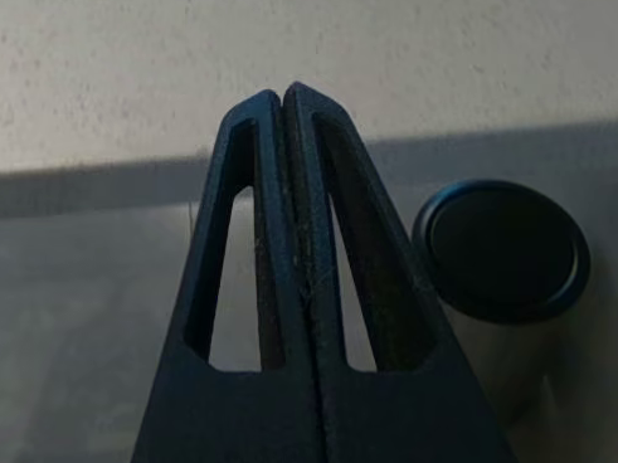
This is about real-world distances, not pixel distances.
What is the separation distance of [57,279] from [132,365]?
0.194 m

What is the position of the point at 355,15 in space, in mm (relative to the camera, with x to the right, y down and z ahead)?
(23, -111, 412)

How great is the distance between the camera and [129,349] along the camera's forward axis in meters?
1.182

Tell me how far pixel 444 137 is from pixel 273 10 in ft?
0.380

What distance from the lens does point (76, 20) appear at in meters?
0.407

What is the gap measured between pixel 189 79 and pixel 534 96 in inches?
6.42

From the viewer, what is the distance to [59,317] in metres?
1.205

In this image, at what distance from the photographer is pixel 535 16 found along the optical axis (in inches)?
16.38

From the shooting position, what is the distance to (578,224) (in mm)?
1018

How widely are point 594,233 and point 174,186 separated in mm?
734

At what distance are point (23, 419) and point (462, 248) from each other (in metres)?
0.645

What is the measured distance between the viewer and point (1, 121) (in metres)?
0.365

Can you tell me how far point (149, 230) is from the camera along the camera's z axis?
1301 millimetres

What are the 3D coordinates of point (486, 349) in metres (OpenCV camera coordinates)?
(0.198, 0.134, 0.968)

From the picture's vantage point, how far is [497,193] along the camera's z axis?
100.2 centimetres

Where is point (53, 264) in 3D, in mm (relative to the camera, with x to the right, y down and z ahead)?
(-409, 55, 1254)

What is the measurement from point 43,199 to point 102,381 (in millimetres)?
840

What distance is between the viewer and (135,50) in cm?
39.4
